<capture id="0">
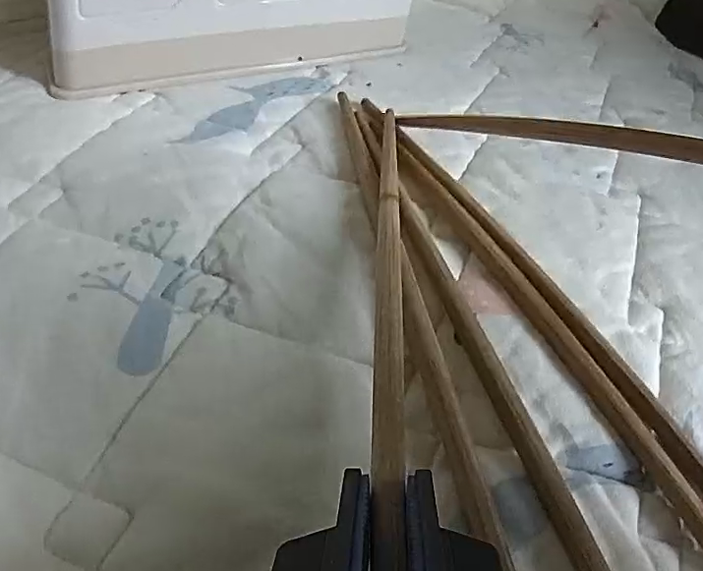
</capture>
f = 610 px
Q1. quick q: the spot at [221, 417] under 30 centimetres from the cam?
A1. Yes.

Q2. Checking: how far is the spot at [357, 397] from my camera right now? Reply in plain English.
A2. The depth is 15.7 centimetres.

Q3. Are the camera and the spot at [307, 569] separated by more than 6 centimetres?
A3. Yes.

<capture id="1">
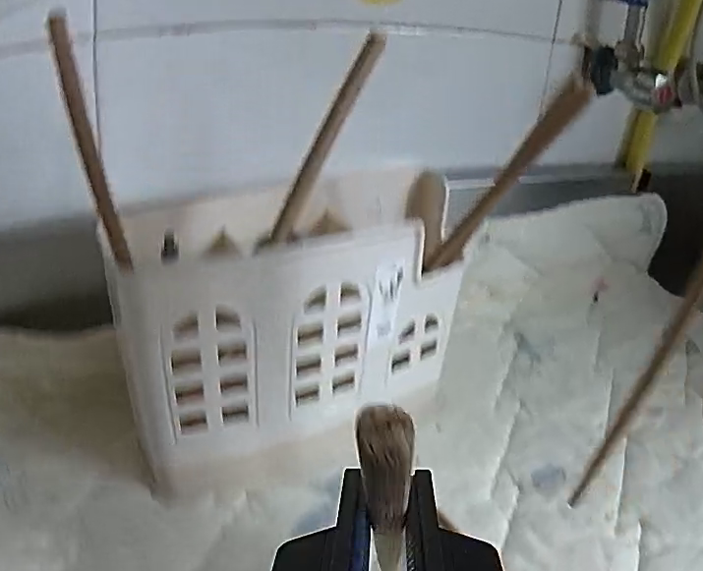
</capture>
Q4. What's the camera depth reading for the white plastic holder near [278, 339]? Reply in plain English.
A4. About 28.1 centimetres.

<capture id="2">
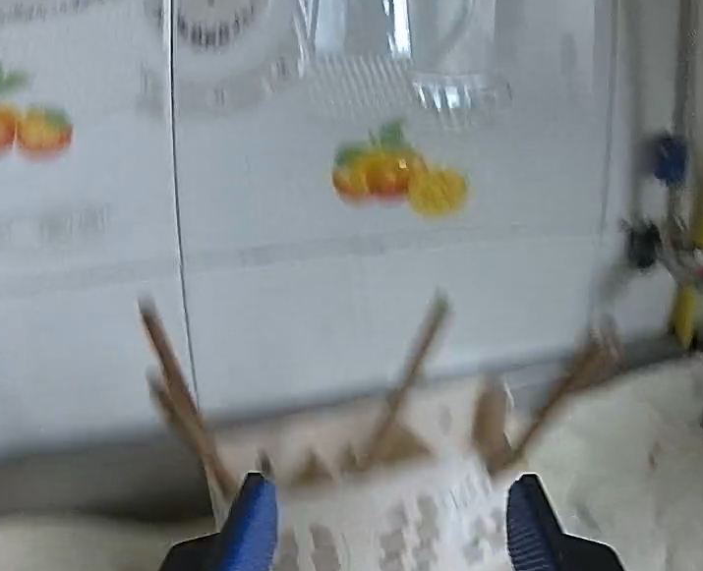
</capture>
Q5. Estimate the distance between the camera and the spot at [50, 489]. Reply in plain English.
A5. Maybe 34.5 centimetres.

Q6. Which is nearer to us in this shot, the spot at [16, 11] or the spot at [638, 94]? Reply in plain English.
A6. Going with the spot at [16, 11].

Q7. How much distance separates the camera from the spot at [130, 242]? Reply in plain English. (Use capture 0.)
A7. The depth is 18.4 centimetres.

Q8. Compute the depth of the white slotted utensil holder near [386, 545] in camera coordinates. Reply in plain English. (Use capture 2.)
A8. Looks like 30.6 centimetres.

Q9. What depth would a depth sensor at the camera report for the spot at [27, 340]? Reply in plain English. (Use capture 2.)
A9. Its depth is about 34.0 centimetres.

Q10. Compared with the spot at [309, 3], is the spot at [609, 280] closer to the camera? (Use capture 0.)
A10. Yes.

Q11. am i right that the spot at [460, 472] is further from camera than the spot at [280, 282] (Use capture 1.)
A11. Yes.

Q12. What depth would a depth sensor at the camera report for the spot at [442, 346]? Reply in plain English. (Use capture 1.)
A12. Depth: 36.1 centimetres.

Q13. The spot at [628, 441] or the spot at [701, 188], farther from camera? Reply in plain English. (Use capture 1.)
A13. The spot at [701, 188] is the farther one.

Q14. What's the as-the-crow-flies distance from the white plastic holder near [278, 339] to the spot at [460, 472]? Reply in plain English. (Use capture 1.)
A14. I get 13.8 centimetres.

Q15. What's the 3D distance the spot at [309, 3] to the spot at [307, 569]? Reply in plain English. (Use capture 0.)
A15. 25.2 centimetres

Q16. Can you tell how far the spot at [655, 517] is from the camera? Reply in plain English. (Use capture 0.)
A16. Around 14.2 centimetres.

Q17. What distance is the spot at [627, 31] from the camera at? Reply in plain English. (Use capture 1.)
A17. About 41.1 centimetres.

